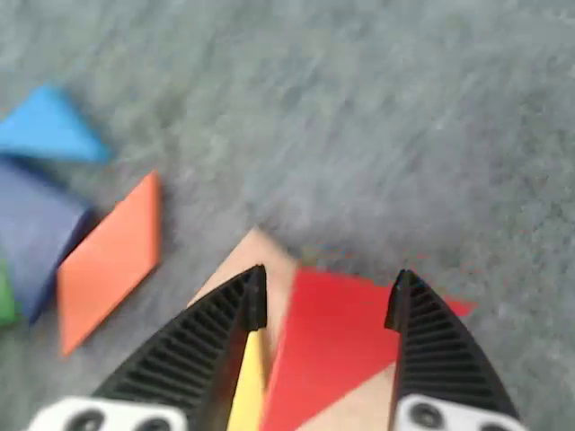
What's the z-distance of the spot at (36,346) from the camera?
0.168 meters
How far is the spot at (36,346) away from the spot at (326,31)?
0.177 meters
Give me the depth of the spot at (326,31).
0.171 meters
